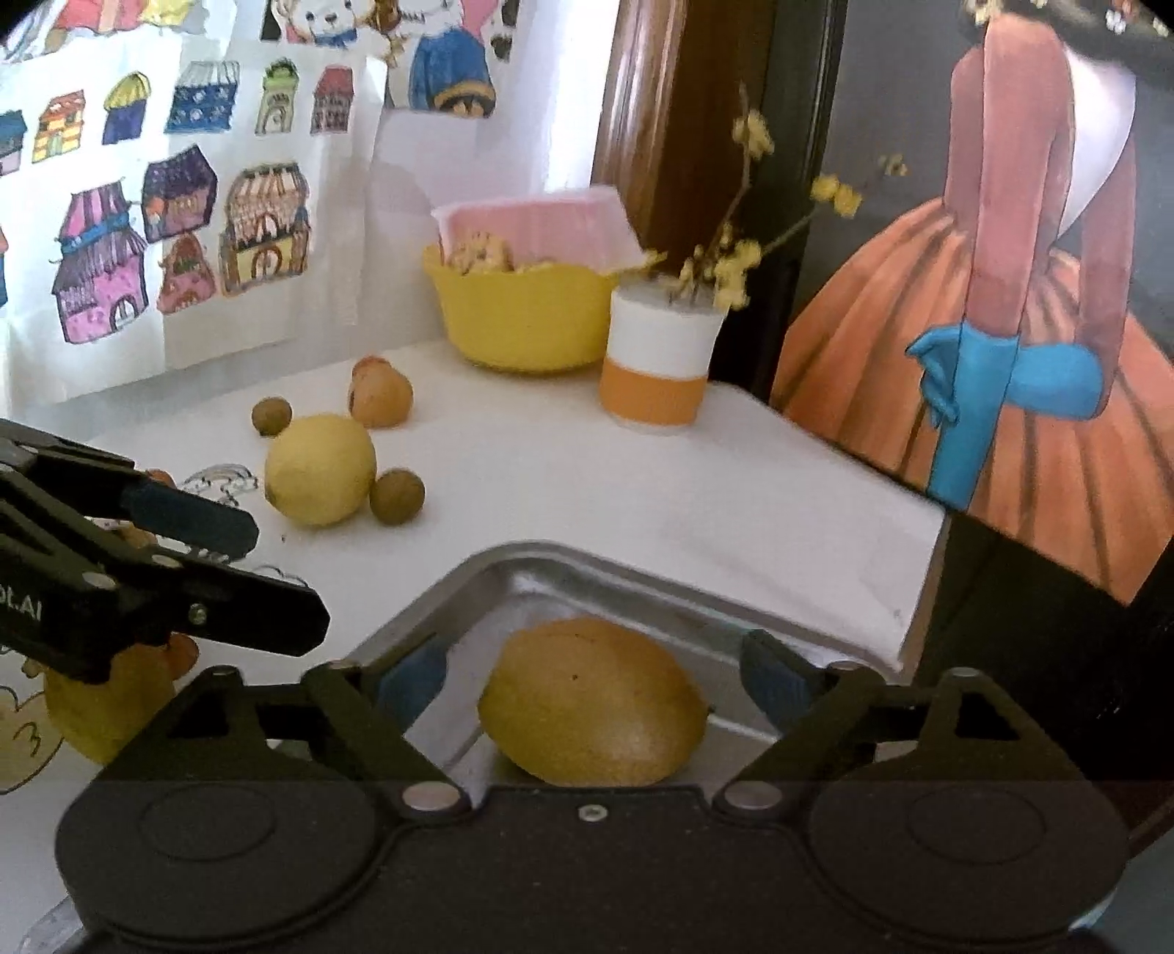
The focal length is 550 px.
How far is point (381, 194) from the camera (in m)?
0.397
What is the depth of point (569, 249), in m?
0.419
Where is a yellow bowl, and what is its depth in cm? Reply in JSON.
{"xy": [544, 319], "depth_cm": 39.6}
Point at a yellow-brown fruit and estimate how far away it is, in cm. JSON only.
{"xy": [585, 704], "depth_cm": 14.0}
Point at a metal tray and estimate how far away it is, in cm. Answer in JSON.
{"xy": [503, 591], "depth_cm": 23.6}
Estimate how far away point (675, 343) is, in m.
0.360
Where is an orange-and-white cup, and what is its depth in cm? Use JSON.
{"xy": [654, 379], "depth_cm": 37.6}
